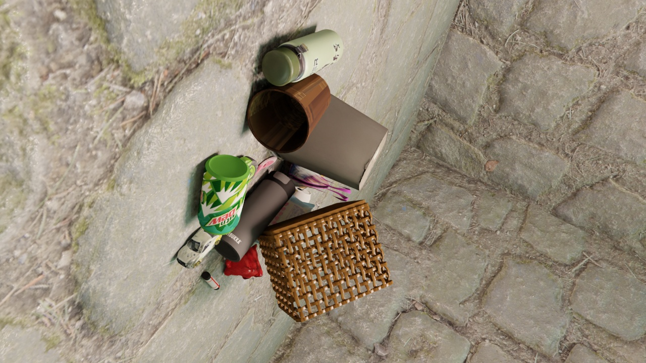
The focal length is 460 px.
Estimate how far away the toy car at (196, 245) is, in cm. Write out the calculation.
Edge pixels: (209, 233), (182, 265)
Real size ≈ 8.6 cm
Apparent size = √((209 - 182)² + (265 - 233)²) = 42 px
Depth = focal length × real size / apparent size = 460 × 8.6 / 42 = 94.2 cm
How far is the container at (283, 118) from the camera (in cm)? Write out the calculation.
Edge pixels: (246, 121), (331, 95)
Real size ≈ 18.3 cm
Apparent size = √((331 - 246)² + (121 - 95)²) = 89 px
Depth = focal length × real size / apparent size = 460 × 18.3 / 89 = 94.6 cm
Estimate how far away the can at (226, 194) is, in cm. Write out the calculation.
Edge pixels: (231, 155), (217, 234)
Real size ≈ 15.6 cm
Apparent size = √((231 - 217)² + (234 - 155)²) = 80 px
Depth = focal length × real size / apparent size = 460 × 15.6 / 80 = 89.7 cm
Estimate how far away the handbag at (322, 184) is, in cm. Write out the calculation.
Edge pixels: (285, 168), (350, 193)
Real size ≈ 18.6 cm
Apparent size = √((350 - 285)² + (193 - 168)²) = 70 px
Depth = focal length × real size / apparent size = 460 × 18.6 / 70 = 122.2 cm
